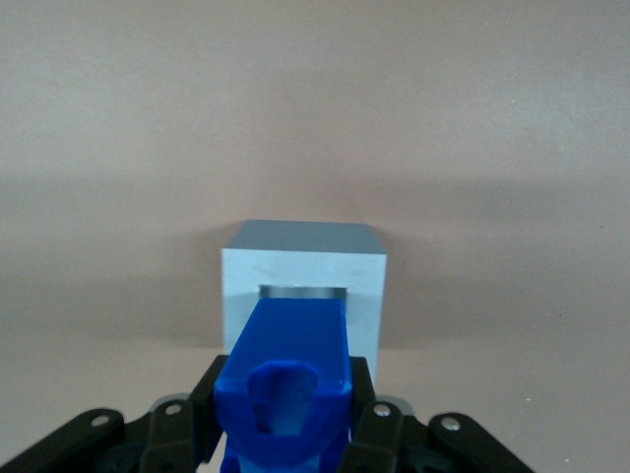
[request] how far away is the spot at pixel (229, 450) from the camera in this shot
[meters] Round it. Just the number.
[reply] 0.12
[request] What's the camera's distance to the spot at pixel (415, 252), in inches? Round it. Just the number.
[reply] 12
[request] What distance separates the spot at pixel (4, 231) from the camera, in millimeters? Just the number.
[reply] 277
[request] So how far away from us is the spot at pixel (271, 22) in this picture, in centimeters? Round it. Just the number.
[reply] 25
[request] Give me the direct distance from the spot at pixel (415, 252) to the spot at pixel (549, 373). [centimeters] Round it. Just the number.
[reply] 17
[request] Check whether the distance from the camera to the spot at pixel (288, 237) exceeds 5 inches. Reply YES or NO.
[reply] YES
